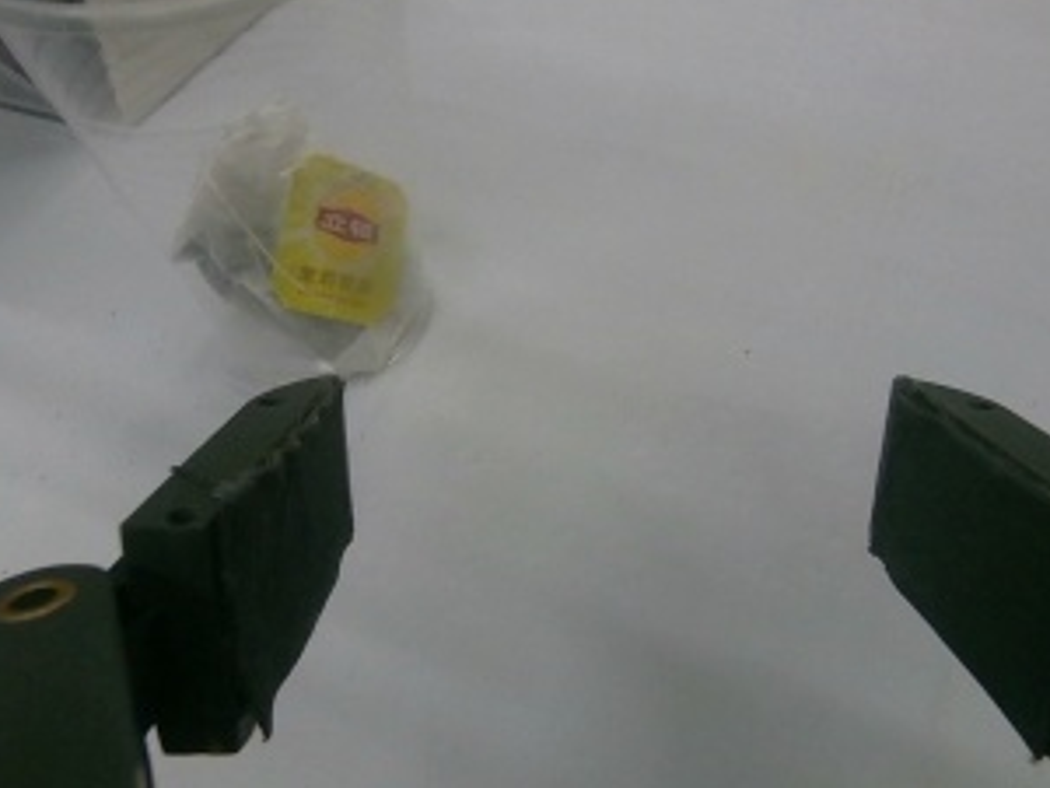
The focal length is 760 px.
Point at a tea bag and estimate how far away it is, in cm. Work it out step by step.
Location: (330, 243)
Edge pixels: (259, 314), (365, 170)
Apparent span = √((365 − 259)² + (314 − 170)²) = 179 px
Physical span ≈ 3.8 cm
Distance from the camera = focal length × physical span / apparent span = 760 × 3.8 / 179 = 16.1 cm
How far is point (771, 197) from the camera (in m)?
0.212
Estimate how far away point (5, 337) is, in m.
0.185
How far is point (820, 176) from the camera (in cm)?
21.8
